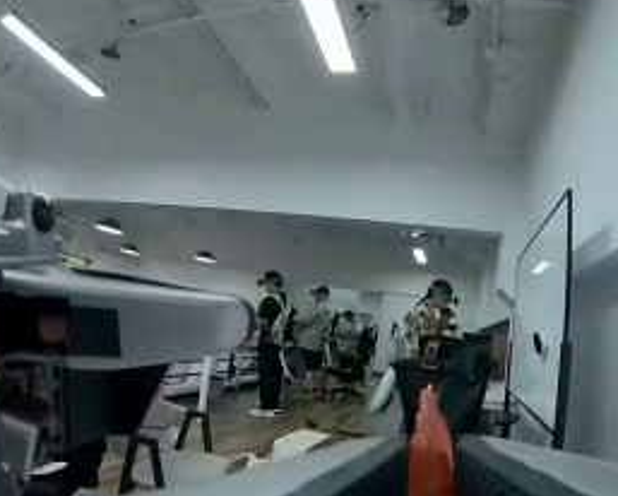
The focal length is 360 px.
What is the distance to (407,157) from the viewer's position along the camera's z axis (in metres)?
3.492

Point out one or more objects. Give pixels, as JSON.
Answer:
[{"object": "shrimp", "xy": [429, 485]}]

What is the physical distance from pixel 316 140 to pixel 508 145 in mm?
2032

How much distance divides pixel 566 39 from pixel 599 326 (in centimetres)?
174.9

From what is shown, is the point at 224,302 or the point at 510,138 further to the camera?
the point at 510,138

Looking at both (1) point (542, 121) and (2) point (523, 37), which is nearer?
(2) point (523, 37)

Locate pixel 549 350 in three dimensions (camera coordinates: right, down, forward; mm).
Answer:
(902, 403, 1147)

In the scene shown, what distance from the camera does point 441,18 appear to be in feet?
5.809

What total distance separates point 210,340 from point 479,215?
3346 mm

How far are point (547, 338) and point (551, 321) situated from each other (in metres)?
0.090

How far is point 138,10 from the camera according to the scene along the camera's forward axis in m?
3.398

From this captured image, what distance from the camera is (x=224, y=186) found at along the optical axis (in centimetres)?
428.4

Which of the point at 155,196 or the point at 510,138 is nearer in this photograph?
the point at 510,138

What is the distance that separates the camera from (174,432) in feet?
5.739

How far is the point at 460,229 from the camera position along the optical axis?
3.153 meters

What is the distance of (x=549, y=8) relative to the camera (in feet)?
5.316

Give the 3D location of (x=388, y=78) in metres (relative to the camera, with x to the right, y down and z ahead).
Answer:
(0.617, -1.472, 2.935)

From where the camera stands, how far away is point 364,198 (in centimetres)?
356.9
